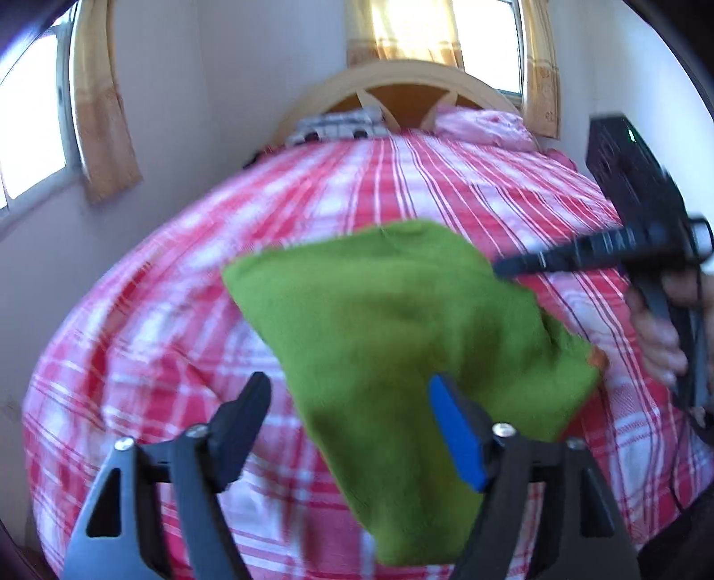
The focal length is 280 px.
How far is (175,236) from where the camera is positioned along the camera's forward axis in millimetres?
457

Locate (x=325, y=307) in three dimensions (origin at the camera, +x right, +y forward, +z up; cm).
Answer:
(-1.4, 16.7, -0.2)

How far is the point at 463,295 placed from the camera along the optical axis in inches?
6.99

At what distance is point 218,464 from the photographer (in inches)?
2.36

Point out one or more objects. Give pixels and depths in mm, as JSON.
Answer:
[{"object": "red-and-white checked bed", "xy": [446, 188], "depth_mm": 501}, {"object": "wooden headboard", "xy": [402, 85], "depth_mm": 1289}, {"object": "green cloth", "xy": [379, 312], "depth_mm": 167}]

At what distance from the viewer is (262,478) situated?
5.03 inches

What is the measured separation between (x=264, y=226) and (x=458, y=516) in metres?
0.451

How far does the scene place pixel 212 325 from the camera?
24.6cm

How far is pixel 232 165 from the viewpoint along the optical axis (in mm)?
1781

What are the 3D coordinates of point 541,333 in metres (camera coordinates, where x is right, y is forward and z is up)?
(0.129, 0.149, -0.020)

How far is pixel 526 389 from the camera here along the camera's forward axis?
13.4 centimetres

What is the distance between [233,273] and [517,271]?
246 millimetres

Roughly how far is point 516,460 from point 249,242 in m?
0.407

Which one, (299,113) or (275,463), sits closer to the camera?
(275,463)

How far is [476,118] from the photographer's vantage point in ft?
3.670

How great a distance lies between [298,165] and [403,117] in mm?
1100

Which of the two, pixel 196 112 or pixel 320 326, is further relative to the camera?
pixel 196 112

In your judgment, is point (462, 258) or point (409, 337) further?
point (462, 258)
